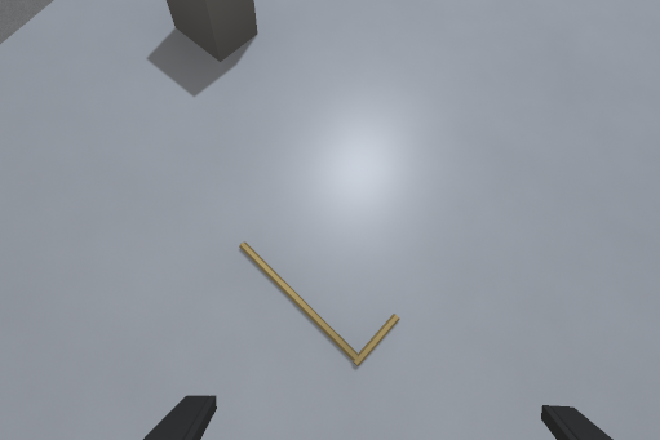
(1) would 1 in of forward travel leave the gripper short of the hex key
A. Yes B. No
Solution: A.
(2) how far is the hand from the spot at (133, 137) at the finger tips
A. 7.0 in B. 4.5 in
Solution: A.
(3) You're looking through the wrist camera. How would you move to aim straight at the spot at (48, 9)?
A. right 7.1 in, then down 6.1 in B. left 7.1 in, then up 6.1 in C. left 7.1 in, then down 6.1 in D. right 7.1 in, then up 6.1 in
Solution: B.
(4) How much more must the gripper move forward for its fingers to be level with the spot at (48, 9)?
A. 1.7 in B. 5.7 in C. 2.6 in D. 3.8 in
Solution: B.
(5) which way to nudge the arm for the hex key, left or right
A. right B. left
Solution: B.
